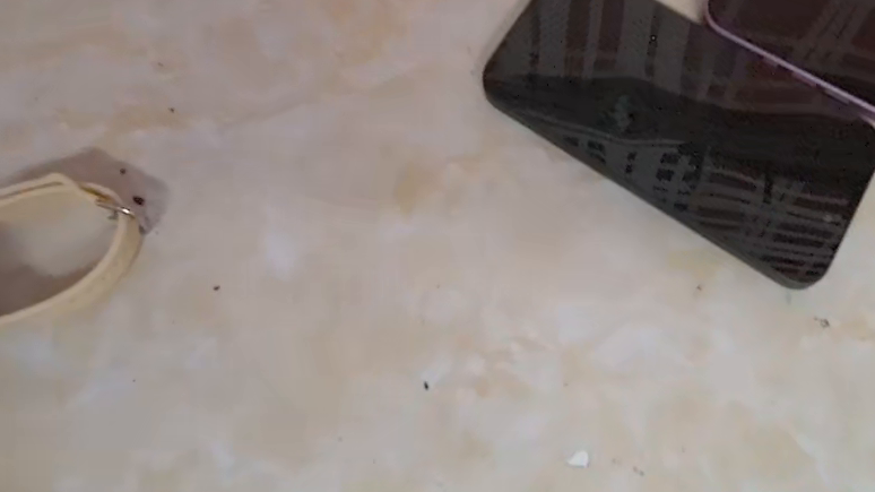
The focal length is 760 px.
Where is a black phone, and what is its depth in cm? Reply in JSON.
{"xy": [744, 152], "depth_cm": 29.1}
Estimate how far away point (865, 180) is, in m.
0.289
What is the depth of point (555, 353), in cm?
27.4
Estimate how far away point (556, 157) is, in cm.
29.7
